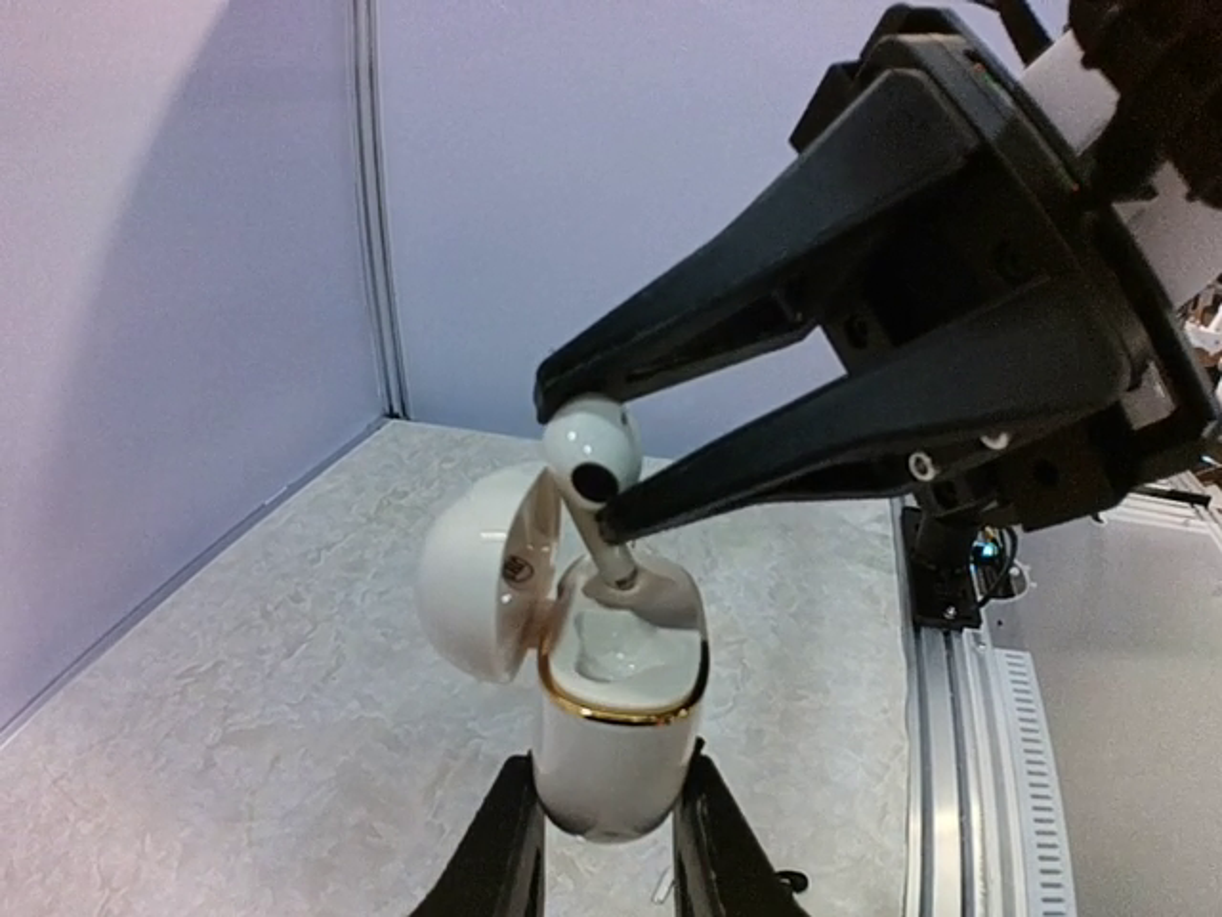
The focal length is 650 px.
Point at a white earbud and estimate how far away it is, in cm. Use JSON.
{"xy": [592, 438], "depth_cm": 8.7}
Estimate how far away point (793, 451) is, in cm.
8.1
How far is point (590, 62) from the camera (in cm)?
69.0
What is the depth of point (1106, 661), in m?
0.467
